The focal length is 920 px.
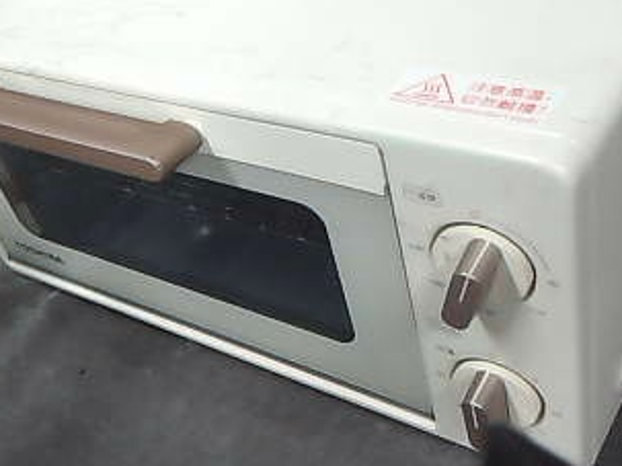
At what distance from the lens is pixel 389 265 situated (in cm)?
36.0

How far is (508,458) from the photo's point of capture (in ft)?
0.383

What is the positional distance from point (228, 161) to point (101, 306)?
0.780ft

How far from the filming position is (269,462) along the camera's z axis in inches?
18.46

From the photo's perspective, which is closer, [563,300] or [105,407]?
[563,300]

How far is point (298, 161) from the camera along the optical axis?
1.124ft

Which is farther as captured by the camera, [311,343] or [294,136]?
[311,343]

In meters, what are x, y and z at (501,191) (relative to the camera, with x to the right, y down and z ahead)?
(0.059, -0.013, 0.301)

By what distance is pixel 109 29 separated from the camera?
401 millimetres

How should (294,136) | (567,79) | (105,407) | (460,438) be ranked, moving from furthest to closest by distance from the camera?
(105,407)
(460,438)
(294,136)
(567,79)

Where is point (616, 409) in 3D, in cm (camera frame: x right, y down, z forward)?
(12.9, 7.5, 41.6)

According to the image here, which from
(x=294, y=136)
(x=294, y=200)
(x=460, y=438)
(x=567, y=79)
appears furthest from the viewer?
(x=460, y=438)

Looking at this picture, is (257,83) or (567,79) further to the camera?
(257,83)

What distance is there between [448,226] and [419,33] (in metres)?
0.075

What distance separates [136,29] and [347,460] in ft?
0.759

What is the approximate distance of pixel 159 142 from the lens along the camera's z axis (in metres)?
0.357

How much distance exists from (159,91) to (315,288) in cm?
11.5

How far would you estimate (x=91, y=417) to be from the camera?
1.671 ft

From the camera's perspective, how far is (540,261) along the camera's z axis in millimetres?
315

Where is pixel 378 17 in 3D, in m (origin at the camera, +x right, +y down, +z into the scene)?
(0.025, -0.083, 0.361)

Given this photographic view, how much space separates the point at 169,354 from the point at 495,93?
11.25 inches

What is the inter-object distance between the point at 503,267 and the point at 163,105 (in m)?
0.143

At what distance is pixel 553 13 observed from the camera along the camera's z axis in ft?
1.113
